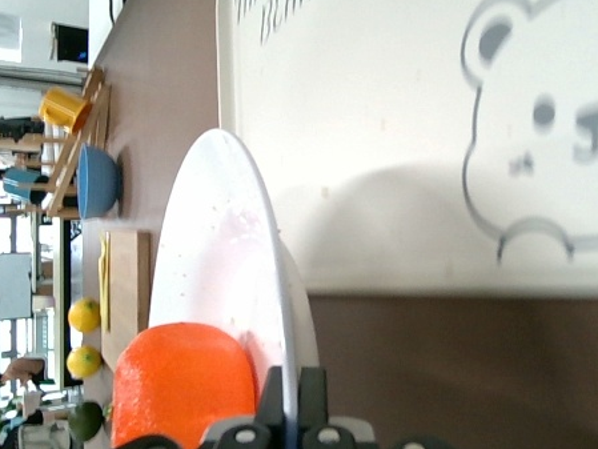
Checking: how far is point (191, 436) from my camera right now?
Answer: It's roughly 8.1 inches from the lens.
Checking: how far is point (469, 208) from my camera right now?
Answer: It's roughly 8.0 inches from the lens.
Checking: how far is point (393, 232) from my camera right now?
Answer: It's roughly 9.7 inches from the lens.
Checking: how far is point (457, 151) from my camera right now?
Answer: It's roughly 8.2 inches from the lens.
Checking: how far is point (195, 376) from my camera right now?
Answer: It's roughly 8.6 inches from the lens.
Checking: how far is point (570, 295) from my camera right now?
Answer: It's roughly 6.5 inches from the lens.
